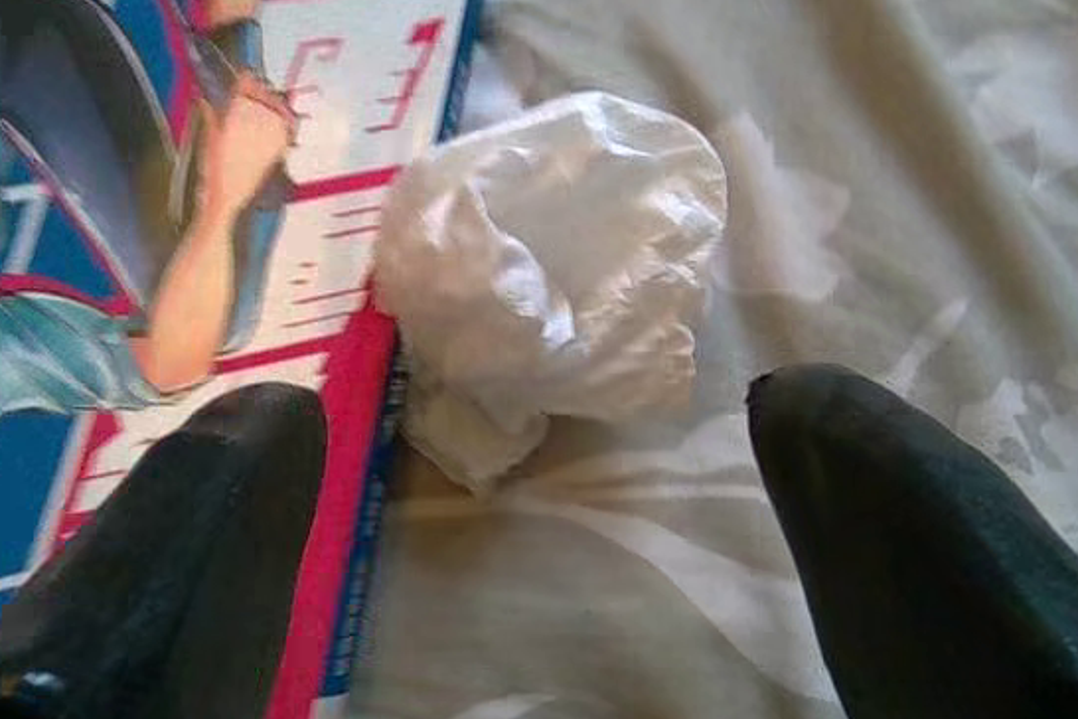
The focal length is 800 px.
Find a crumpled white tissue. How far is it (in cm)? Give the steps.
Position in the image: (557, 275)
Opposite edges: (403, 342), (725, 212)
Apparent span = √((725 − 403)² + (342 − 212)²) = 347 px
Physical span ≈ 5.8 cm
Depth = focal length × physical span ÷ apparent span = 800 × 5.8 ÷ 347 = 13.4 cm
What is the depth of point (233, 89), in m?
0.151
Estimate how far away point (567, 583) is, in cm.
14.3
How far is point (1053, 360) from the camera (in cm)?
15.4
